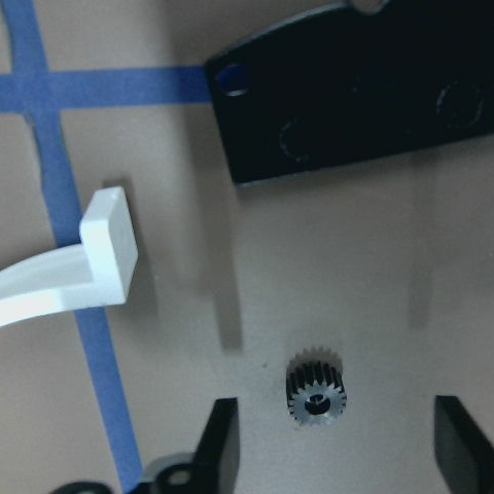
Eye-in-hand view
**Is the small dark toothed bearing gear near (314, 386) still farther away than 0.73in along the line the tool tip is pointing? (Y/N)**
N

